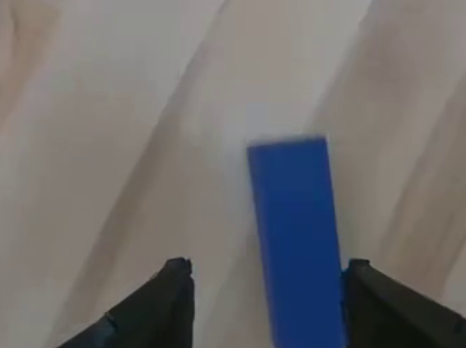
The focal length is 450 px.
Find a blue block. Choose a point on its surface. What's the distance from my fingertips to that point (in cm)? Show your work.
Where the fingertips would meet: pixel (269, 278), depth ~ 11.0 cm
Blue block: pixel (286, 163), depth ~ 14.8 cm
Ahead = object depth - fingertip depth = 14.8 - 11.0 = 3.8 cm
Right of the fingertips ~ 0.9 cm
Down from the fingertips ~ -3.1 cm
Total distance = sqrt(ahead**2 + right**2 + down**2) = sqrt(3.8**2 + 0.9**2 + (-3.1)**2) = 5.0 cm
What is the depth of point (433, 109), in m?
0.166
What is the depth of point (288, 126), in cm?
15.9
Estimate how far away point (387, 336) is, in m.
0.080
